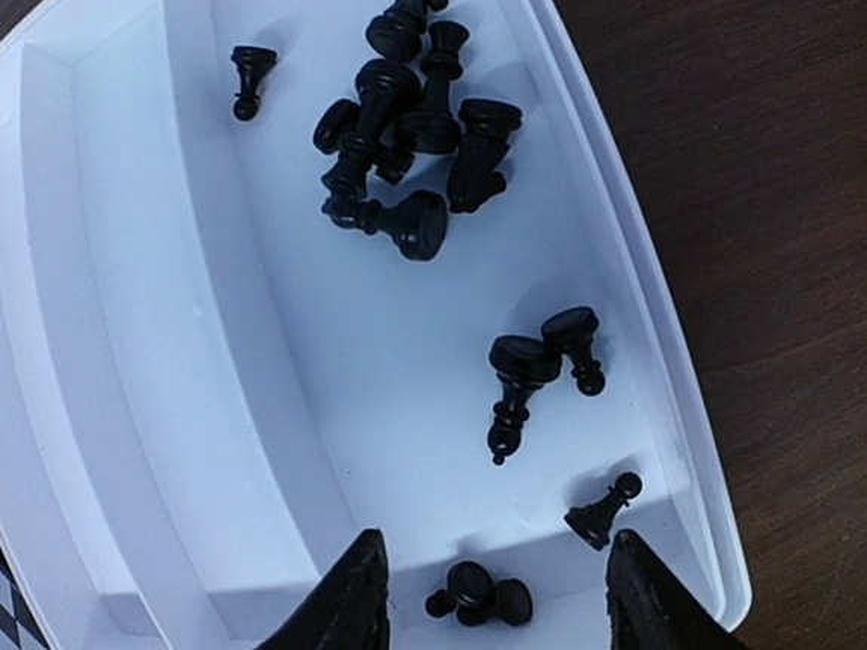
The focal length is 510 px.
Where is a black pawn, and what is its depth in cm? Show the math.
Position in the image: (567, 332)
Opposite edges: (562, 312), (602, 392)
Size in pixels = sqrt((602 - 562)**2 + (392 - 312)**2) = 89 px
Physical size ~ 2.5 cm
Depth = focal length * physical size / size in pixels = 510 * 2.5 / 89 = 14.3 cm
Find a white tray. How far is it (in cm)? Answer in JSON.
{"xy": [238, 386], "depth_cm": 12.1}
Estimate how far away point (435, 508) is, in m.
0.148
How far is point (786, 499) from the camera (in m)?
0.142
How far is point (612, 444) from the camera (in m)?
0.143
